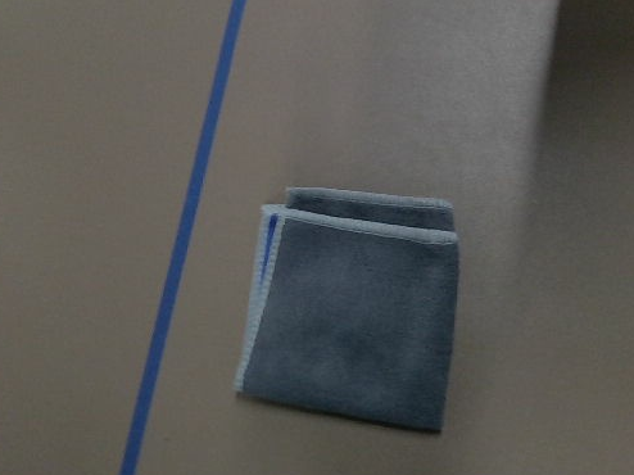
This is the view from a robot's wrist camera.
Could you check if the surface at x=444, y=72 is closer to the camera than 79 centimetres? yes
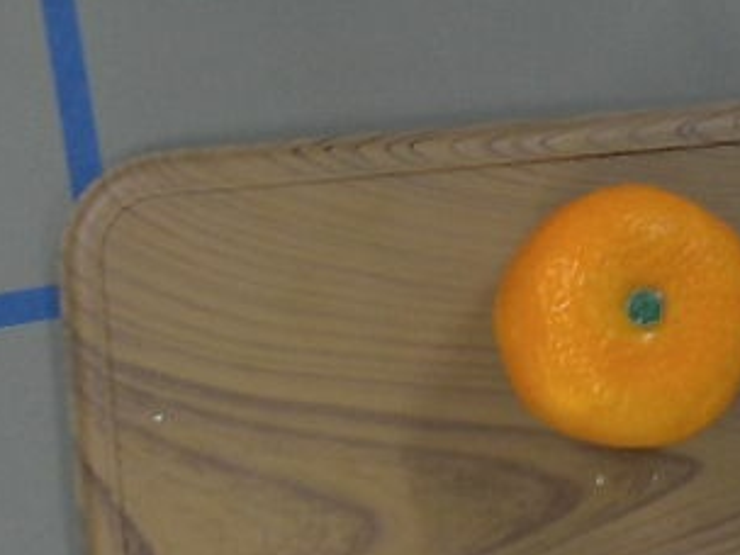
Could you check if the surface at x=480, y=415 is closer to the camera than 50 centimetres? yes
